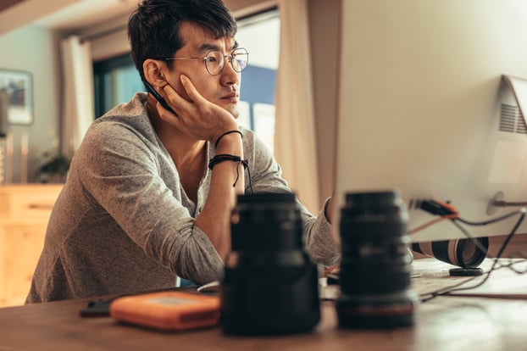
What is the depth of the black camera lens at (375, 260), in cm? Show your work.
Opposite edges: (370, 191), (377, 329)
Real size ≈ 13.5 cm
Size in the image = √((377 - 370)² + (329 - 191)²) = 138 px
Focal length ≈ 640 px
Depth = focal length × real size / size in the image = 640 × 13.5 / 138 = 62.6 cm
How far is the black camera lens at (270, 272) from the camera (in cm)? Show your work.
Opposite edges: (270, 192), (270, 335)
Real size ≈ 13.4 cm
Size in the image = 335 - 192 = 143 px
Depth = focal length × real size / size in the image = 640 × 13.4 / 143 = 60.0 cm
